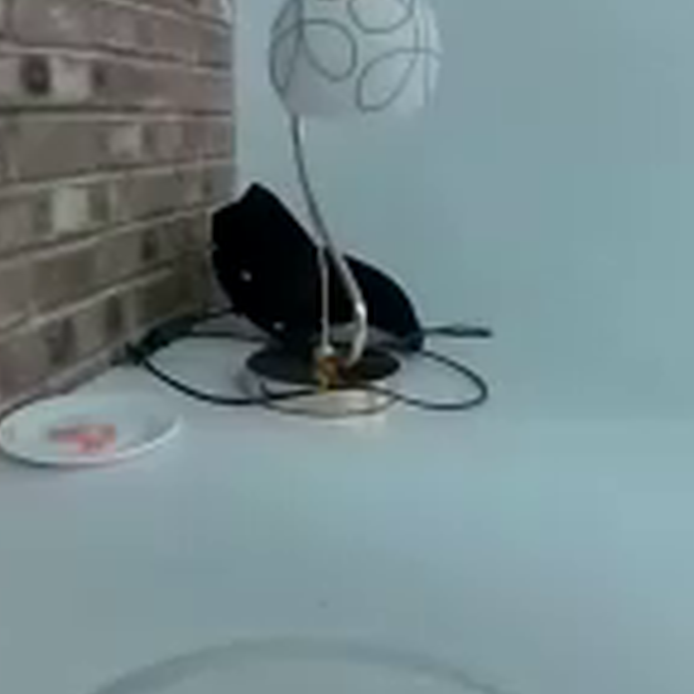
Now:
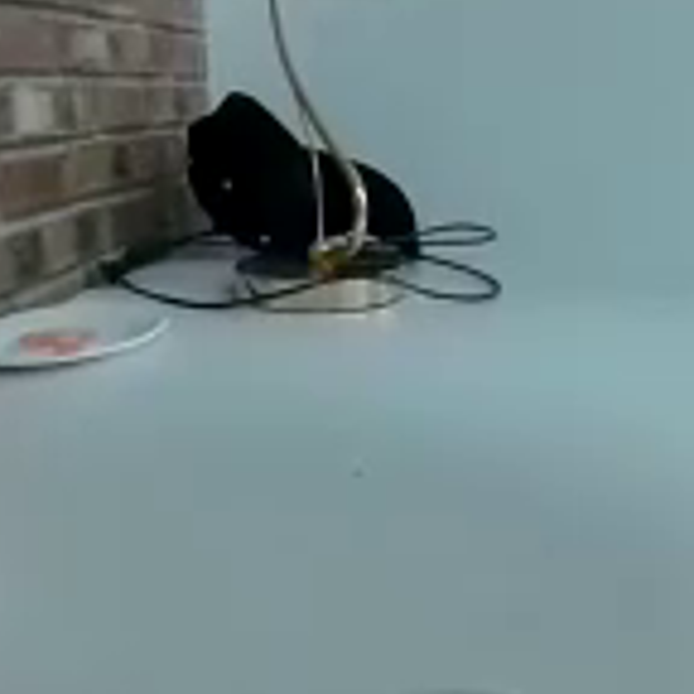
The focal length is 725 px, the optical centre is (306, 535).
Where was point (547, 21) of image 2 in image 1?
[557, 122]
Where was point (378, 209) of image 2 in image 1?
[379, 314]
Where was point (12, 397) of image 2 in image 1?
[41, 494]
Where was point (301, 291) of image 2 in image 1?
[305, 395]
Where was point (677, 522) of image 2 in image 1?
[584, 665]
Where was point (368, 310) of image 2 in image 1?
[364, 416]
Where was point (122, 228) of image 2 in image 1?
[148, 307]
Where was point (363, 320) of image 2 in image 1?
[360, 425]
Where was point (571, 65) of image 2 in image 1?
[577, 165]
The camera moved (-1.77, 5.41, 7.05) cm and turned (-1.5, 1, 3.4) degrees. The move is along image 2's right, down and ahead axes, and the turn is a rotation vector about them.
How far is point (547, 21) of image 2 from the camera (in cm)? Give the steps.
In image 1: (557, 122)
Lens distortion: too large to triangulate
Estimated depth: about 74.3 cm
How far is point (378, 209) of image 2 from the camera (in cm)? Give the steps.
In image 1: (379, 314)
Lens distortion: too large to triangulate
Estimated depth: about 70.0 cm
